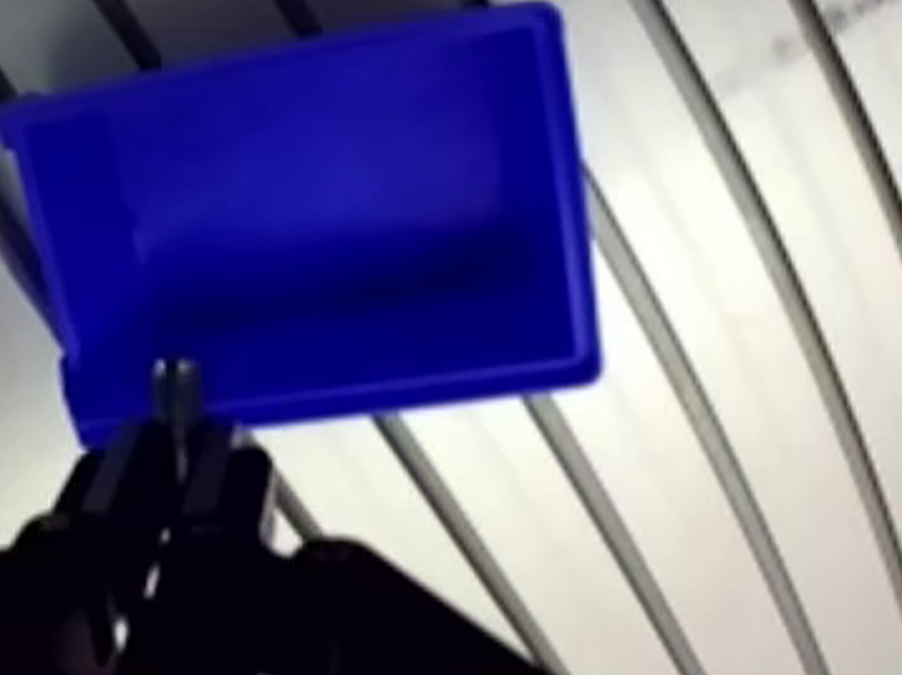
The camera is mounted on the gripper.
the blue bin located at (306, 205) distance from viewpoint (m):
0.32
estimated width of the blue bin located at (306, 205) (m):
0.10
